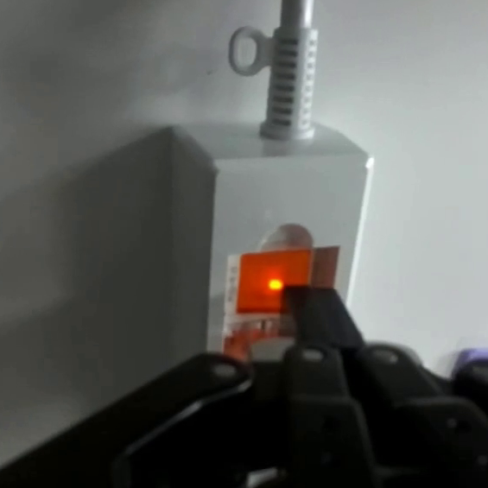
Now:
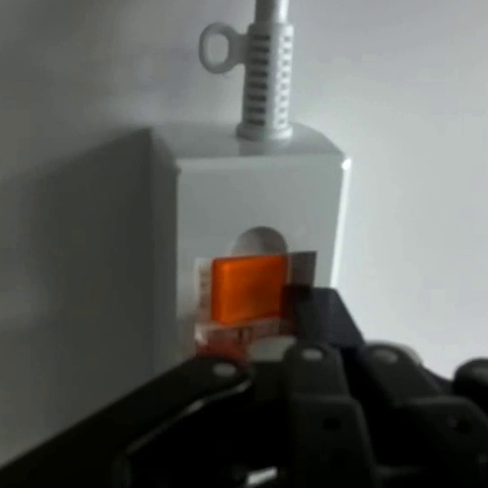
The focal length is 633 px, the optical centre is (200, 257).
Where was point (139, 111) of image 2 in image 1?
[165, 112]
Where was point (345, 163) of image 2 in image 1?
[368, 162]
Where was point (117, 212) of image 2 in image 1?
[141, 210]
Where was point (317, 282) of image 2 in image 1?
[337, 277]
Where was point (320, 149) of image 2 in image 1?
[344, 149]
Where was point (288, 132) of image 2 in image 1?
[310, 132]
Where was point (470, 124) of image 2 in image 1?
[478, 121]
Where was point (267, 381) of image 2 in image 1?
on the gripper
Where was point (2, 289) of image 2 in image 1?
[28, 286]
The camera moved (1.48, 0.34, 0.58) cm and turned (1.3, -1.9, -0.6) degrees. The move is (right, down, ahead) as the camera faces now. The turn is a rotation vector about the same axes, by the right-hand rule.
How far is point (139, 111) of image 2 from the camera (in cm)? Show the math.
Same point in image 1: (165, 112)
Lens distortion: small
With the camera's turn undone = (165, 112) rotated by (-1.3, 1.9, 0.6) degrees = (188, 127)
Disparity in x = 188 - 139 = 49 px
Pixels from centre = 188 - 200 = -12 px
Depth = (focal length · move right - pixels from centre · move ahead) / disparity = (633 · 1.48 - (-12) · 0.58) / 49 = (936.84 - (-6.96)) / 49 = 943.8 / 49 = 19.3 cm
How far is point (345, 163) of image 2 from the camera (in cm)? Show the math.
Same point in image 1: (368, 162)
Lens distortion: small
With the camera's turn undone = (368, 162) rotated by (-1.3, 1.9, 0.6) degrees = (391, 178)
Disparity in x = 391 - 345 = 46 px
Pixels from centre = 391 - 200 = 191 px
Depth = (focal length · move right - pixels from centre · move ahead) / disparity = (633 · 1.48 - 191 · 0.58) / 46 = (936.84 - 110.78) / 46 = 826.06 / 46 = 18.0 cm
